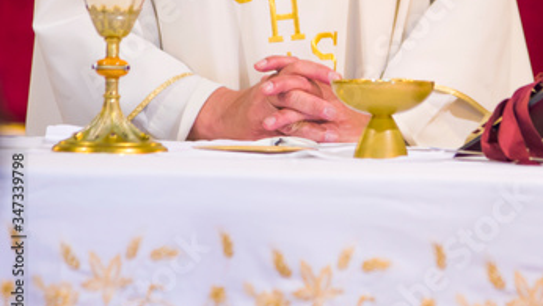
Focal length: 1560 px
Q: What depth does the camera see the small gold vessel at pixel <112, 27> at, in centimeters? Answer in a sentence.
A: From where the picture was taken, the small gold vessel at pixel <112, 27> is about 185.7 centimeters away.
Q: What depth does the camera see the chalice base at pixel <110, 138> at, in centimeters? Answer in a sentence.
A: From where the picture was taken, the chalice base at pixel <110, 138> is about 182.4 centimeters away.
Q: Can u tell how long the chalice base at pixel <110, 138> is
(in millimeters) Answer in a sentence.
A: The estimate for the length of the chalice base at pixel <110, 138> is 129 millimeters.
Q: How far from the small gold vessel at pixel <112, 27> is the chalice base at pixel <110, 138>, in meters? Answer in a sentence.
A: The straight-line distance between the chalice base at pixel <110, 138> and the small gold vessel at pixel <112, 27> is 0.135 meters.
